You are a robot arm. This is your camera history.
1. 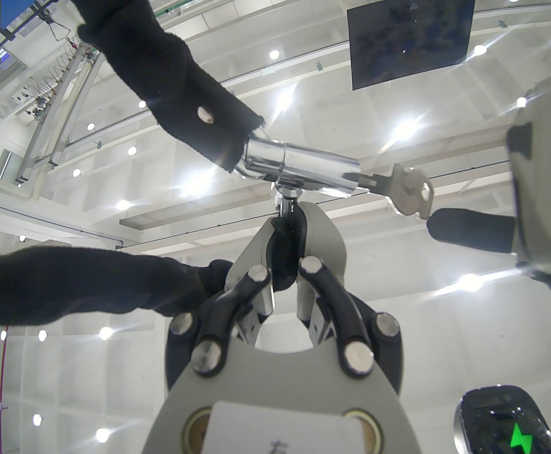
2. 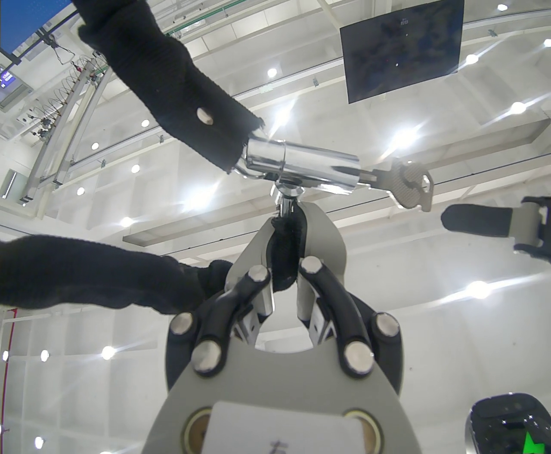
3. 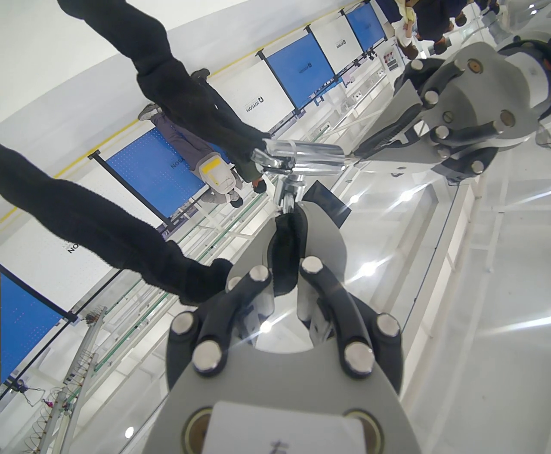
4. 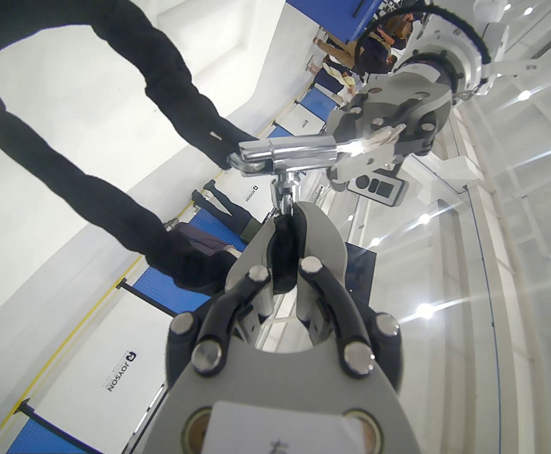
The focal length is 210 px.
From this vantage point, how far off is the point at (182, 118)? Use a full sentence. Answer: The range from the camera to the point at (182, 118) is 0.10 m.
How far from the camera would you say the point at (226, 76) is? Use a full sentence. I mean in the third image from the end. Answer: The point at (226, 76) has a depth from the camera of 4.43 m.
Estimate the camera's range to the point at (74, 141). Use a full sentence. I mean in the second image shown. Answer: The point at (74, 141) has a depth from the camera of 4.42 m.
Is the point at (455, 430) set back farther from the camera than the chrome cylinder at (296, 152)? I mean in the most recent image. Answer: Yes.
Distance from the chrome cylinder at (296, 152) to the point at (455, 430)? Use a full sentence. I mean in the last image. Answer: Between the point at (455, 430) and the chrome cylinder at (296, 152), the distance is 3.97 m.
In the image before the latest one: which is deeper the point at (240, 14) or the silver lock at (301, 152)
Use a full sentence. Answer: Of the point at (240, 14) and the silver lock at (301, 152), the more remote from the camera is the point at (240, 14).
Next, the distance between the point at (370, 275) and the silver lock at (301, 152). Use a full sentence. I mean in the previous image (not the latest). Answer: The segment joining the point at (370, 275) and the silver lock at (301, 152) has a length of 4.24 m.
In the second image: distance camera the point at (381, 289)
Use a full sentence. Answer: Relative to the camera, the point at (381, 289) sits at a depth of 3.37 m.
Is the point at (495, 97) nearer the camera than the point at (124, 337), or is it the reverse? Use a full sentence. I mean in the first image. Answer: The point at (495, 97) and the point at (124, 337) differ in depth, and the closer of them is the point at (495, 97).
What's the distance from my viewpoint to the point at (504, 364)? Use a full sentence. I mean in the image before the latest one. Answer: The point at (504, 364) has a depth from the camera of 2.29 m.
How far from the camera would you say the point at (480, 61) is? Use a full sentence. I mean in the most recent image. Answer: The z-distance from the camera to the point at (480, 61) is 0.18 m.
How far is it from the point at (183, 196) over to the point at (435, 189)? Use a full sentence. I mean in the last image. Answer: The straight-line distance between the point at (183, 196) and the point at (435, 189) is 5.11 m.
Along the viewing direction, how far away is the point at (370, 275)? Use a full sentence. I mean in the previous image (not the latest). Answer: The point at (370, 275) sits 3.86 m from the camera.
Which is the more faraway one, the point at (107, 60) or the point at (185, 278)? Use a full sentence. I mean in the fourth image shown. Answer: Between the point at (107, 60) and the point at (185, 278), the one lying at greater depth is the point at (107, 60).
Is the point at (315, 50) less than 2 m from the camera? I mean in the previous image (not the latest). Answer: No.
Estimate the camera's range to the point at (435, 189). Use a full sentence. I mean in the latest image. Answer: From the lens, the point at (435, 189) is about 4.67 m away.
